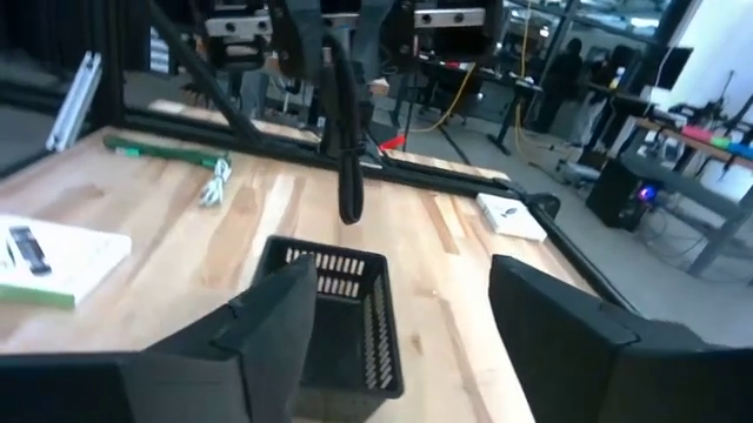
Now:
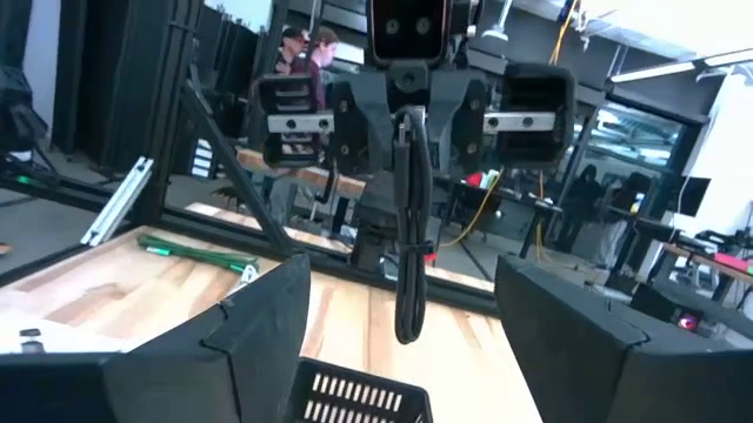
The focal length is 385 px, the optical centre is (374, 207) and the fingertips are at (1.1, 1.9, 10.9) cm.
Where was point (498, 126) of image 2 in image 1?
[431, 22]
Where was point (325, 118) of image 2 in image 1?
[263, 19]
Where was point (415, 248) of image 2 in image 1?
[351, 152]
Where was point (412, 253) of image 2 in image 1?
[348, 156]
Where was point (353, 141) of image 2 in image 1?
[291, 47]
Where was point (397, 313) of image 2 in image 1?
[341, 203]
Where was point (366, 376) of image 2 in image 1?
[332, 248]
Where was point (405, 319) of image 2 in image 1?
[346, 208]
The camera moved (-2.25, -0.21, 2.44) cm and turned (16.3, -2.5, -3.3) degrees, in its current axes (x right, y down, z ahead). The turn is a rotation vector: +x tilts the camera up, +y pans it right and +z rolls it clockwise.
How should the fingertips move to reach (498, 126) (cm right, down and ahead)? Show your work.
Same point in image 1: (431, 22)
Lens distortion: small
With the camera's turn undone = (431, 22) rotated by (-16.3, 2.5, 3.3) degrees = (449, 146)
Disparity in x = 449 - 498 = -49 px
Pixels from centre = 449 - 374 = 75 px
Depth = (focal length * move right - pixels from centre * move ahead) / disparity = (385 * (-2.25) - 75 * 2.44) / (-49) = (-866.25 - 183) / (-49) = -1049.25 / (-49) = 21.4 cm
Right of the camera = (x - centre x) * depth / focal length = (498 - 374) * 21.4 / 385 = 6.9 cm
Down from the camera = (y - centre y) * depth / focal length = (126 - 207) * 21.4 / 385 = -4.5 cm
From the fingertips = (right, down, depth) - fingertips = (6.9, -4.5, 21.4) - (1.1, 1.9, 10.9) = (5.8, -6.4, 10.5) cm
Is that point where the fingertips would close? no
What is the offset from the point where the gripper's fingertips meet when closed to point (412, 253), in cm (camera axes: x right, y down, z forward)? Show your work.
Same point in image 1: (348, 156)
Lens distortion: small
With the camera's turn undone = (348, 156) rotated by (-16.3, 2.5, 3.3) degrees = (365, 265)
Disparity in x = 365 - 412 = -47 px
Pixels from centre = 365 - 374 = -9 px
Depth = (focal length * move right - pixels from centre * move ahead) / disparity = (385 * (-2.25) - (-9) * 2.44) / (-47) = (-866.25 - (-21.96)) / (-47) = -844.29 / (-47) = 18.0 cm
Right of the camera = (x - centre x) * depth / focal length = (412 - 374) * 18.0 / 385 = 1.8 cm
Down from the camera = (y - centre y) * depth / focal length = (253 - 207) * 18.0 / 385 = 2.2 cm
From the fingertips = (right, down, depth) - fingertips = (1.8, 2.2, 18.0) - (1.1, 1.9, 10.9) = (0.7, 0.3, 7.1) cm
Is that point where the fingertips would close? no
